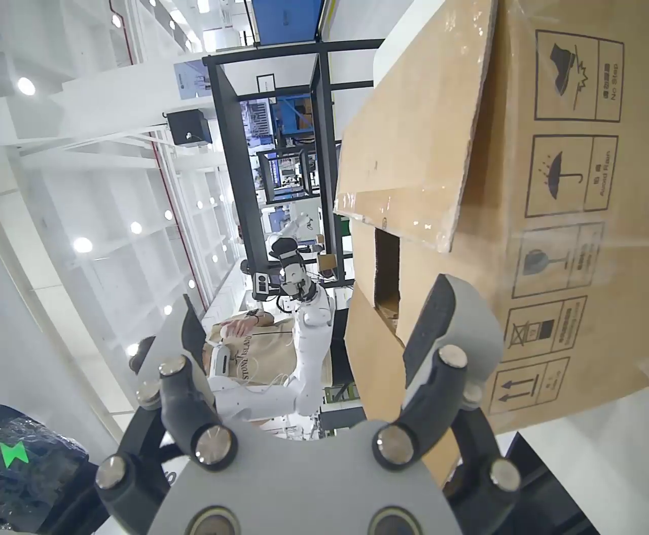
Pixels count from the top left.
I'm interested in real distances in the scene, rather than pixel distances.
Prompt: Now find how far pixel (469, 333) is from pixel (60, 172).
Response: About 4681 mm.

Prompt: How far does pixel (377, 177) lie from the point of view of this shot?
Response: About 204 mm.

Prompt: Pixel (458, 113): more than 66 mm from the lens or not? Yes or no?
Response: Yes.

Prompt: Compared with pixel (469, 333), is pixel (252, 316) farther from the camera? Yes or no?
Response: Yes.

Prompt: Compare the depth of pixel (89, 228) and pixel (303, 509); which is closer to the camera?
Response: Pixel (303, 509).

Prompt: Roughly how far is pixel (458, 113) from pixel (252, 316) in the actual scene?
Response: About 1137 mm.

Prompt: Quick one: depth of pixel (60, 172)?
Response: About 2959 mm.

